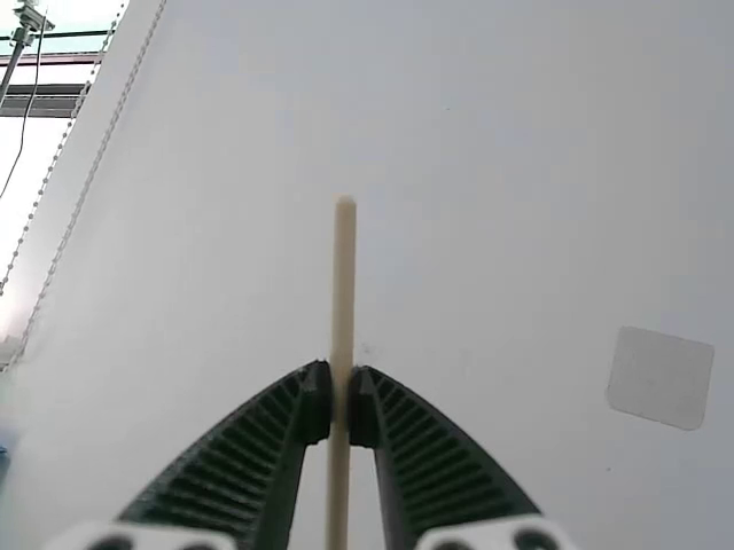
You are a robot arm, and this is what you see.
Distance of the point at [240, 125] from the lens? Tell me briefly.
Approximately 47.5 cm.
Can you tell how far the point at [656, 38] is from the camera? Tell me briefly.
It's roughly 39.8 cm from the lens.
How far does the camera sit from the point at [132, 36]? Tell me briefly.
It's about 54.4 cm away.
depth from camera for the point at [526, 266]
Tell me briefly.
37.2 cm or so.
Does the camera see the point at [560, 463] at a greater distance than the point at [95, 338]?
No
